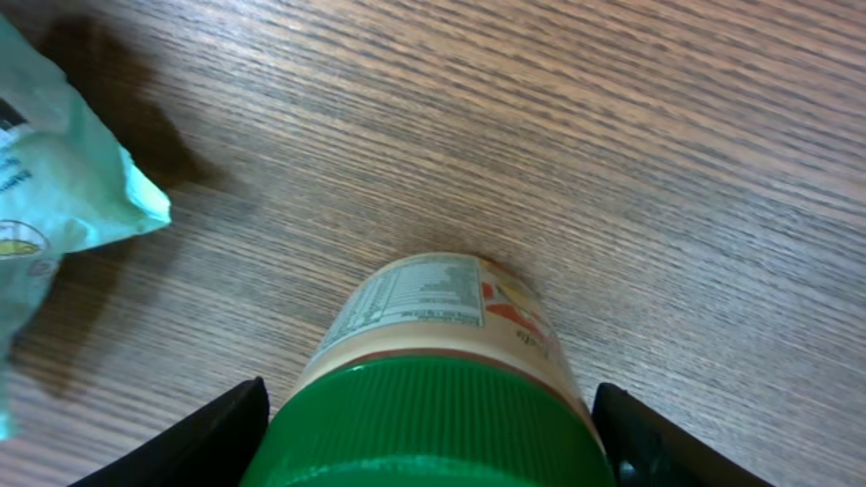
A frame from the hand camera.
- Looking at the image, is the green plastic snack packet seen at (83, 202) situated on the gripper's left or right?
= left
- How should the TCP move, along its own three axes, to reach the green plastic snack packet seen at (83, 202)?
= 0.081 m to the left, 0.037 m up and 0.024 m forward
